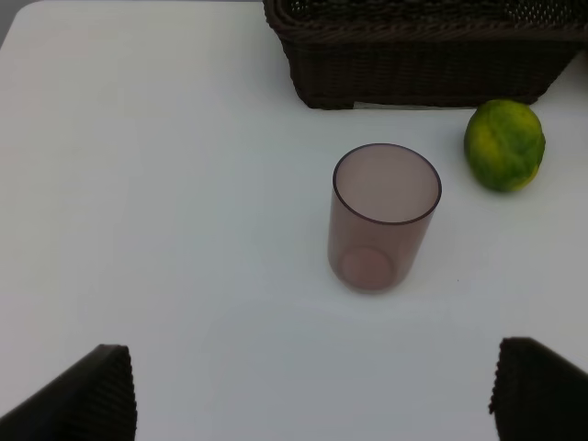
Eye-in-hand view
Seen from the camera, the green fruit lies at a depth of 43.0 centimetres.
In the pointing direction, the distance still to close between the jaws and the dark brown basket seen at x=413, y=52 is 37.8 centimetres.
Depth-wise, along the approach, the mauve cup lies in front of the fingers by 24.5 centimetres.
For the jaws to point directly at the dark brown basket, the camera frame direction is up.
